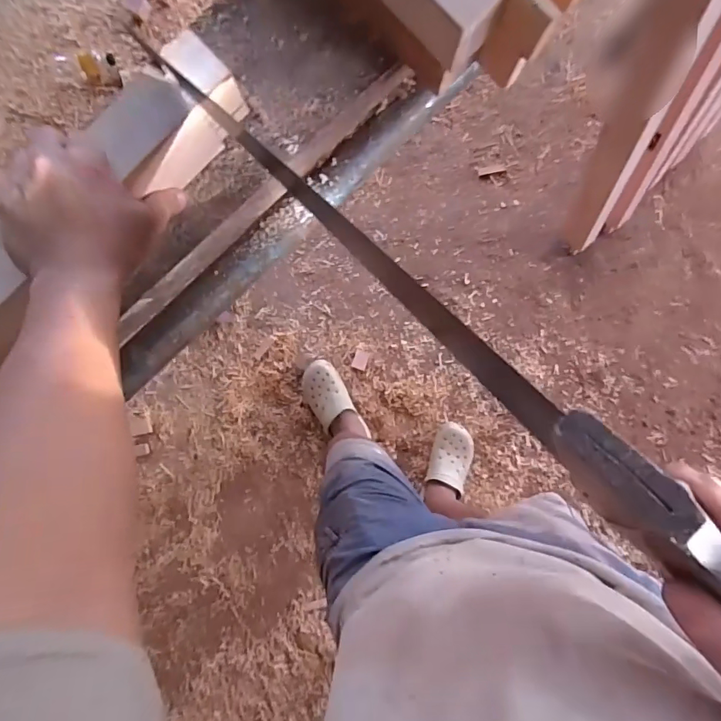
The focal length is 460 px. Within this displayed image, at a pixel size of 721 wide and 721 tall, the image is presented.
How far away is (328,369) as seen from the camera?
1.223 meters

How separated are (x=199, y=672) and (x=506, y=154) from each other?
1.643 m

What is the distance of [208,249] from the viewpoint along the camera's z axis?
18.15 inches

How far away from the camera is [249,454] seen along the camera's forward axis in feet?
4.206

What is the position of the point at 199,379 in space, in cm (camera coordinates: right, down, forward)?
(-44.6, 5.3, 127.4)

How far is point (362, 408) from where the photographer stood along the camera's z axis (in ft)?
4.128

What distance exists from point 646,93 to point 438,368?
0.743 m

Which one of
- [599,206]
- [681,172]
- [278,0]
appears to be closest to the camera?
[278,0]

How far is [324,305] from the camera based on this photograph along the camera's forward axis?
1262 millimetres

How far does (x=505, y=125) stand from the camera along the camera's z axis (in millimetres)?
1215

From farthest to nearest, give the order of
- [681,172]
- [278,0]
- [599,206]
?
[681,172], [599,206], [278,0]

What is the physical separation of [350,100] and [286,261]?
84.0 centimetres

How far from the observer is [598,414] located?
1.257 m

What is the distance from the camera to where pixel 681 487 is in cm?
21.5

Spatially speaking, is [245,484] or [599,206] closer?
[599,206]

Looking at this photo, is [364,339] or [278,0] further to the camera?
[364,339]

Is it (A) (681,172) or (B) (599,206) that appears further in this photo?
(A) (681,172)

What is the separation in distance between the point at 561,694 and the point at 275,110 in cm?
50.0

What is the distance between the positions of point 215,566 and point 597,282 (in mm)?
1312

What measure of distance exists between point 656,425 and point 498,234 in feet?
2.193

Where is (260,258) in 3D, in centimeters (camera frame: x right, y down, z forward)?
(-10.7, -10.9, 49.2)

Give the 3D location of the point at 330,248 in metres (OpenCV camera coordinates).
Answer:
(-0.082, -0.306, 1.251)

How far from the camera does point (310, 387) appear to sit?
1.227 m
